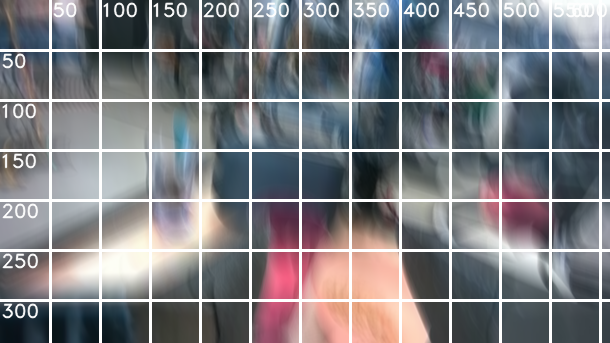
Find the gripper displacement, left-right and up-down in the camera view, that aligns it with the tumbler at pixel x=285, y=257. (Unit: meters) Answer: Left: 0.033 metres / down: 0.129 metres
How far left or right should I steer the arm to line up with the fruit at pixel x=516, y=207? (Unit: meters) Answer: Right: 0.221 metres
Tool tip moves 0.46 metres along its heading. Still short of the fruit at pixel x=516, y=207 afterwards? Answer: No
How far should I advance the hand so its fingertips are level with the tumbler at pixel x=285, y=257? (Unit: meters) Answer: 0.167 metres
